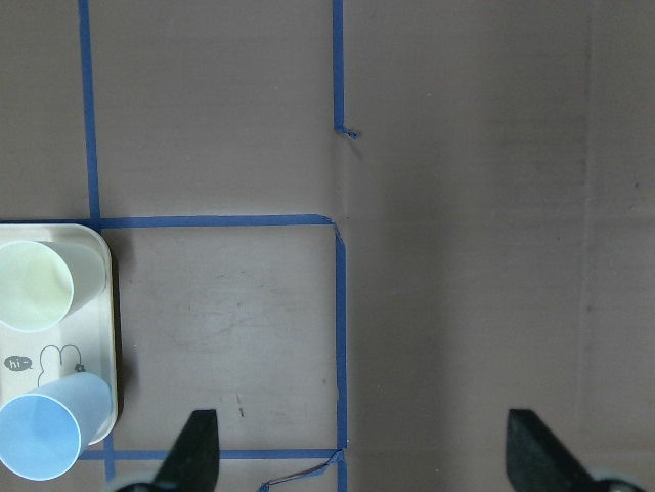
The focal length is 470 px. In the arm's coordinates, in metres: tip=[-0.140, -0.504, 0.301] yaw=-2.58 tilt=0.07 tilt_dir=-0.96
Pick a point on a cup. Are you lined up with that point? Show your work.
Cup: pixel (51, 422)
Where the gripper would land: (346, 291)
Gap right in the image ≈ -0.289 m
Gap up in the image ≈ -0.122 m
Image right, in the arm's axes = (cos(yaw), sin(yaw)) = (cos(-2.58), sin(-2.58)) = (-0.846, -0.533)
Image up, in the arm's axes = (-sin(yaw), cos(yaw)) = (0.533, -0.846)
Move = gap right · image right + gap up · image up = -0.289 · (-0.846, -0.533) + (-0.122) · (0.533, -0.846) = (0.179, 0.257) m
Target = tip + move = (-0.140, -0.504) + (0.179, 0.257) = (0.039, -0.247) m
Length of the move = √(0.179² + 0.257²) = 0.313 m
Lined up (within 0.02 m)? 0.313 ≥ 0.02, so no
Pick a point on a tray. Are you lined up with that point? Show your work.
Tray: pixel (78, 345)
Where the gripper would land: (346, 291)
Gap right in the image ≈ -0.272 m
Gap up in the image ≈ -0.052 m
Image right, in the arm's axes = (cos(yaw), sin(yaw)) = (cos(-2.58), sin(-2.58)) = (-0.846, -0.533)
Image up, in the arm's axes = (-sin(yaw), cos(yaw)) = (0.533, -0.846)
Move = gap right · image right + gap up · image up = -0.272 · (-0.846, -0.533) + (-0.052) · (0.533, -0.846) = (0.202, 0.189) m
Target = tip + move = (-0.140, -0.504) + (0.202, 0.189) = (0.062, -0.315) m
Length of the move = √(0.202² + 0.189²) = 0.277 m
Lined up (within 0.02 m)? 0.277 ≥ 0.02, so no
